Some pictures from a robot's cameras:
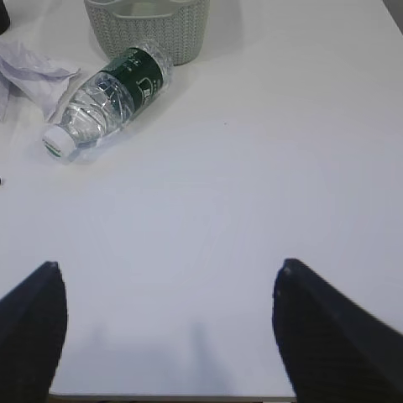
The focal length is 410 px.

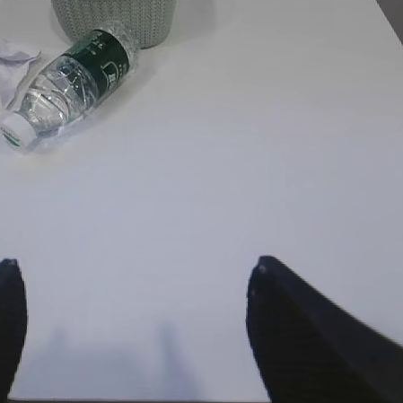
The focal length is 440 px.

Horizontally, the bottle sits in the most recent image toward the left.
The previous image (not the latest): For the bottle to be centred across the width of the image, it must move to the right.
